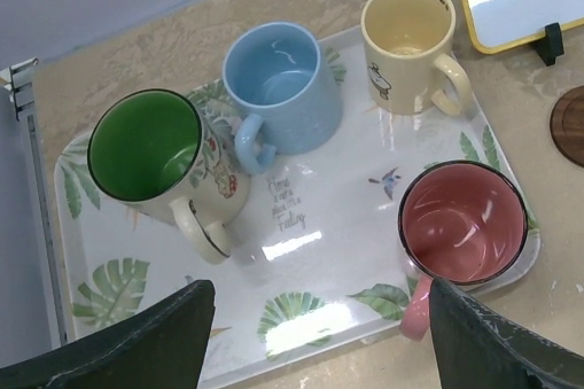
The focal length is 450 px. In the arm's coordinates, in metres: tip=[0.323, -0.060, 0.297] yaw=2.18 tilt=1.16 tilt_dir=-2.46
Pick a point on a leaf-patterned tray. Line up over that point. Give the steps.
Leaf-patterned tray: at (314, 279)
Spot straight below the gripper: (381, 336)
Error right in the picture ≈ -0.061 m
Error up in the picture ≈ 0.052 m
Picture right, in the arm's axes = (cos(yaw), sin(yaw)) = (cos(2.18), sin(2.18)) = (-0.572, 0.820)
Picture up, in the arm's axes = (-sin(yaw), cos(yaw)) = (-0.820, -0.572)
Move = error right × picture right + error up × picture up = -0.061 × (-0.572, 0.820) + 0.052 × (-0.820, -0.572) = (-0.008, -0.080) m
Target = tip + move = (0.323, -0.060) + (-0.008, -0.080) = (0.315, -0.140) m
Length of the move = √((-0.008)² + (-0.080)²) = 0.080 m
Lined up to begin with (within 0.02 m)? 0.080 ≥ 0.02, so no
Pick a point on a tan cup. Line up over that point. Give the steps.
Tan cup: at (410, 17)
Spot straight below the gripper: (381, 336)
Error right in the picture ≈ 0.042 m
Error up in the picture ≈ 0.283 m
Picture right, in the arm's axes = (cos(yaw), sin(yaw)) = (cos(2.18), sin(2.18)) = (-0.572, 0.820)
Picture up, in the arm's axes = (-sin(yaw), cos(yaw)) = (-0.820, -0.572)
Move = error right × picture right + error up × picture up = 0.042 × (-0.572, 0.820) + 0.283 × (-0.820, -0.572) = (-0.256, -0.127) m
Target = tip + move = (0.323, -0.060) + (-0.256, -0.127) = (0.067, -0.187) m
Length of the move = √((-0.256)² + (-0.127)²) = 0.286 m
Lined up to begin with (within 0.02 m)? 0.286 ≥ 0.02, so no
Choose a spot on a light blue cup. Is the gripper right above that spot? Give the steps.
Light blue cup: at (277, 72)
Spot straight below the gripper: (381, 336)
Error right in the picture ≈ -0.098 m
Error up in the picture ≈ 0.263 m
Picture right, in the arm's axes = (cos(yaw), sin(yaw)) = (cos(2.18), sin(2.18)) = (-0.572, 0.820)
Picture up, in the arm's axes = (-sin(yaw), cos(yaw)) = (-0.820, -0.572)
Move = error right × picture right + error up × picture up = -0.098 × (-0.572, 0.820) + 0.263 × (-0.820, -0.572) = (-0.160, -0.231) m
Target = tip + move = (0.323, -0.060) + (-0.160, -0.231) = (0.163, -0.291) m
Length of the move = √((-0.160)² + (-0.231)²) = 0.281 m
Lined up (within 0.02 m)? 0.281 ≥ 0.02, so no
